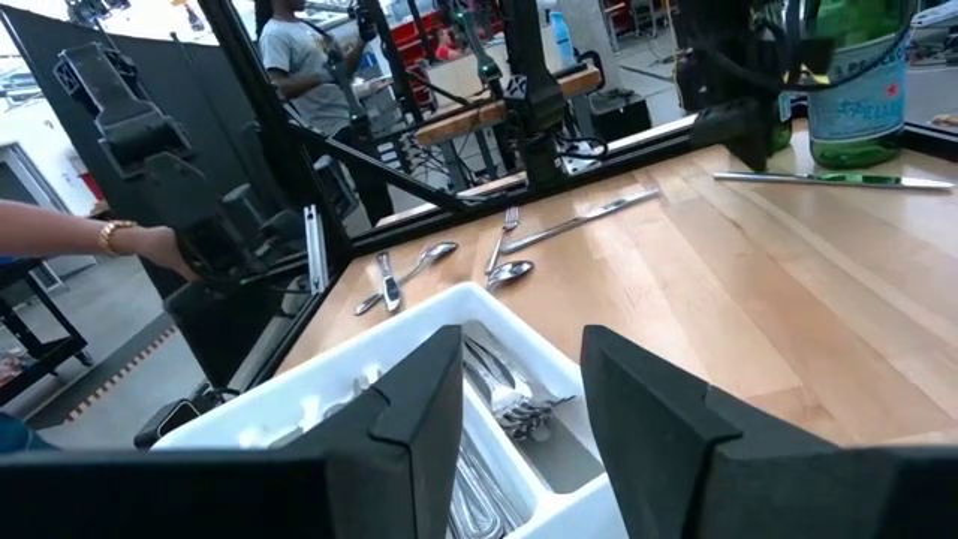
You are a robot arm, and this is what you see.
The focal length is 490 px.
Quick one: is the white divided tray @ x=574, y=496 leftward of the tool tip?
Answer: no
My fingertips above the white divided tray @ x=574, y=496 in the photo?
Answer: yes
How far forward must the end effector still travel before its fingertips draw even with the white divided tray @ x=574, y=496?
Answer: 0.083 meters
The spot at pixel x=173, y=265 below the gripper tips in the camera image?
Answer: no
